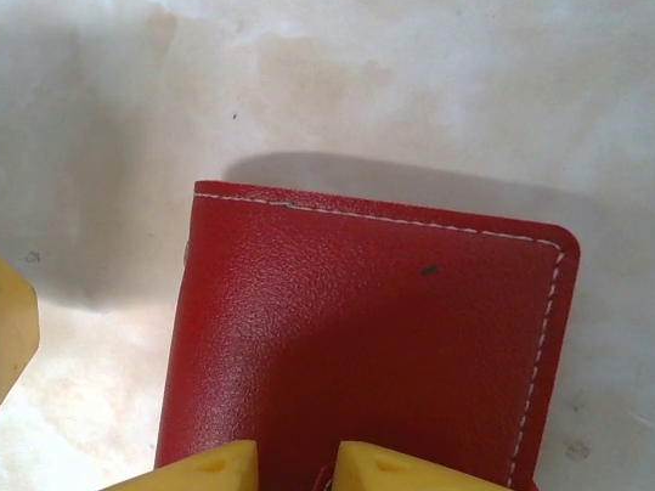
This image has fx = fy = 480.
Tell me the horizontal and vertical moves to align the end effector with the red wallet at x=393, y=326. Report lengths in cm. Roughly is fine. 2 cm to the right; 3 cm up.
